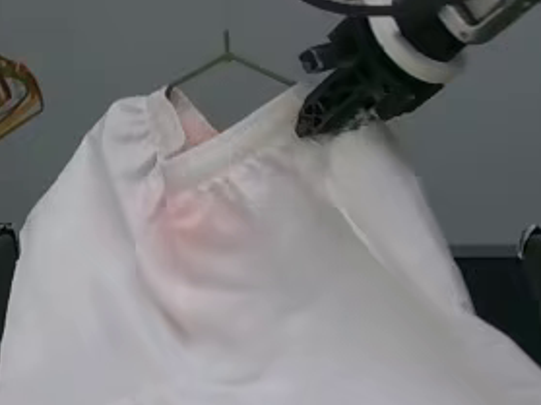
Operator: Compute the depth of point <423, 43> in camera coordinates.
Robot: About 45.2cm.
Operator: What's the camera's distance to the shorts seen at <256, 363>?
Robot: Maybe 50.5cm.
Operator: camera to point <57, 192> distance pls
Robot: 57.4cm or so.
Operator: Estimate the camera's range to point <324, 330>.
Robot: Approximately 50.7cm.
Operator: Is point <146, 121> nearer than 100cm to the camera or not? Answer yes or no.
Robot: Yes.
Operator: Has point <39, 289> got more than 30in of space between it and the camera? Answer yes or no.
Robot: No.
